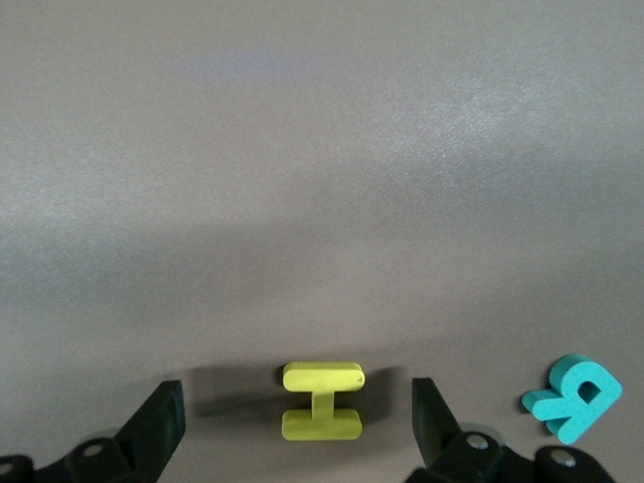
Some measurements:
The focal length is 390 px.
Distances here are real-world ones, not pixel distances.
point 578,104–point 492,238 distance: 2.5 inches
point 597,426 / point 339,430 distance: 4.6 inches
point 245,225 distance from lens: 5.9 inches
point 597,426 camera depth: 6.7 inches
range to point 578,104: 6.1 inches
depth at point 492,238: 6.2 inches
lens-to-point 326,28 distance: 5.7 inches
